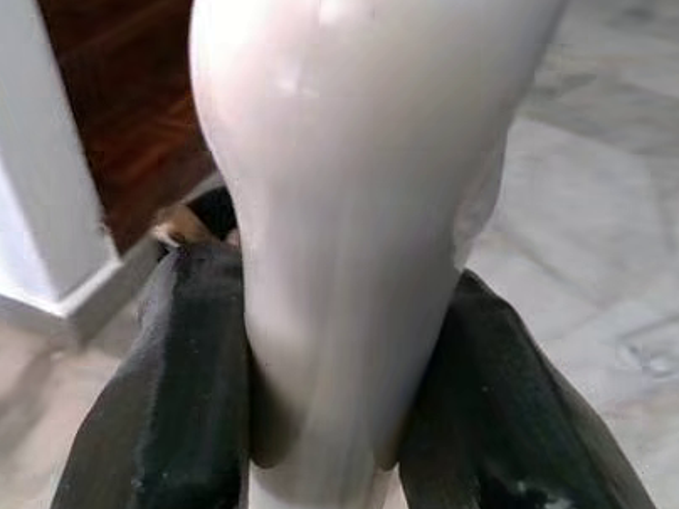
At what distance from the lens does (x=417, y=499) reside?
0.262 feet

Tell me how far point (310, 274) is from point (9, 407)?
1.179m

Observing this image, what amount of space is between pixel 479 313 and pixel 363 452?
2.1 centimetres

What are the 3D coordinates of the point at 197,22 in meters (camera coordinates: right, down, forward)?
(-0.013, -0.021, 0.060)

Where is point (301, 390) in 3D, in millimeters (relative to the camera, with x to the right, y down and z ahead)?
(-4, 14, 72)

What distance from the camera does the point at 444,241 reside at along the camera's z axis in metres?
0.062

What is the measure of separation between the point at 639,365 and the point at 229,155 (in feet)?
3.766

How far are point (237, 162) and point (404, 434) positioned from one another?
4.2cm

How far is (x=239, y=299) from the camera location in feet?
0.248

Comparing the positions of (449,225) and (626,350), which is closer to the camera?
(449,225)

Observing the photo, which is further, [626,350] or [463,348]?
[626,350]

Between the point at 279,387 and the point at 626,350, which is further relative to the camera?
the point at 626,350

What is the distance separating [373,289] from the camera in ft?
0.204

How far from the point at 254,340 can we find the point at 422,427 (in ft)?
0.070

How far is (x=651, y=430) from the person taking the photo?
39.76 inches

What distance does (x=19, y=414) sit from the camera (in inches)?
42.20

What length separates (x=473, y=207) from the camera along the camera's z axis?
0.062m

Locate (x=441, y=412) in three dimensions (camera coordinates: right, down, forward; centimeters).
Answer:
(1.0, 1.6, 7.0)

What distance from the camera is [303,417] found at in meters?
0.075

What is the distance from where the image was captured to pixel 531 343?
0.074 metres
